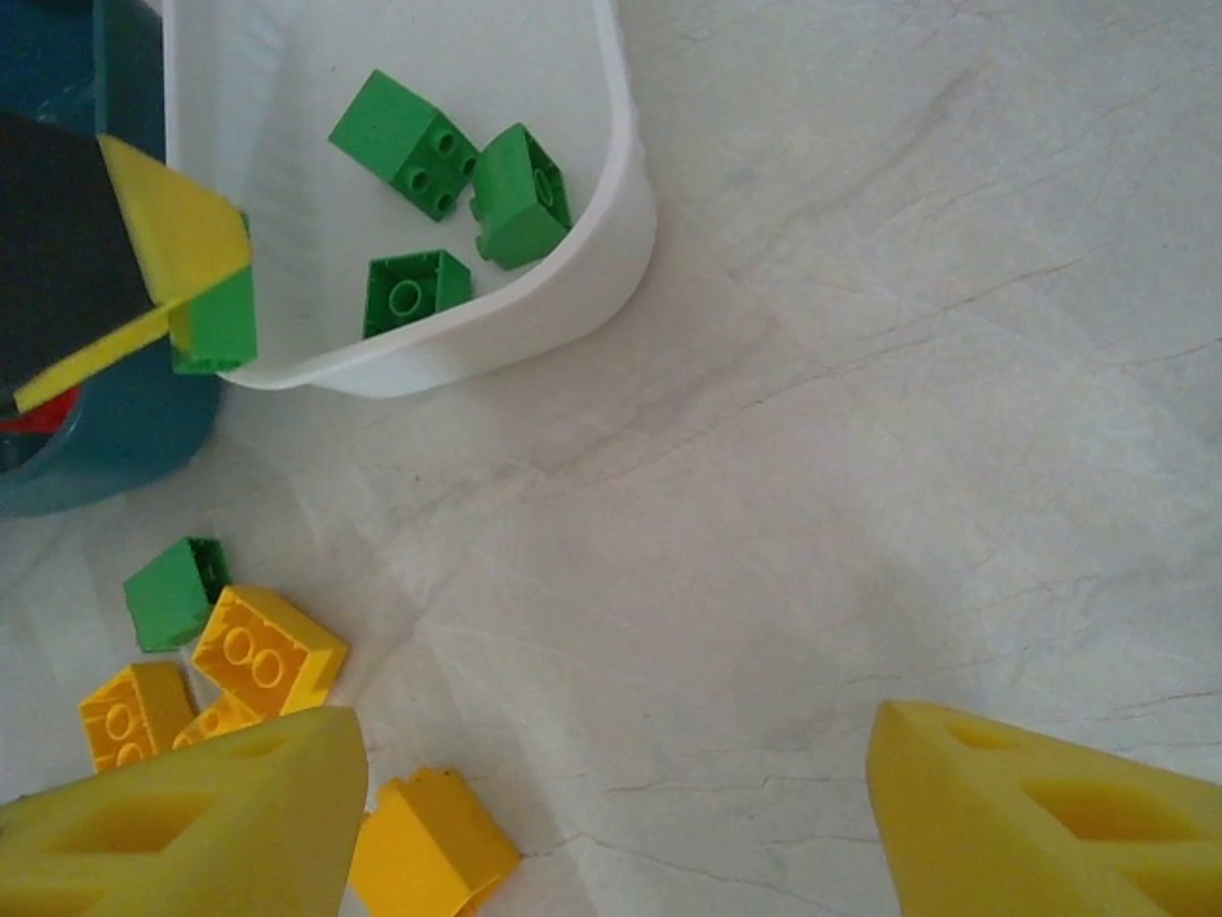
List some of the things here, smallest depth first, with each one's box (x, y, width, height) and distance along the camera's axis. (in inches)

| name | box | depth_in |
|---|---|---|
| yellow toy block | [13, 308, 157, 105] | 6.6 |
| yellow toy block | [97, 136, 155, 173] | 6.7 |
| yellow toy block | [349, 770, 172, 147] | 8.5 |
| yellow toy block | [193, 586, 155, 132] | 10.4 |
| yellow toy block | [78, 663, 117, 109] | 11.1 |
| white plastic container | [164, 0, 493, 397] | 11.9 |
| blue plastic container | [0, 0, 220, 516] | 14.5 |

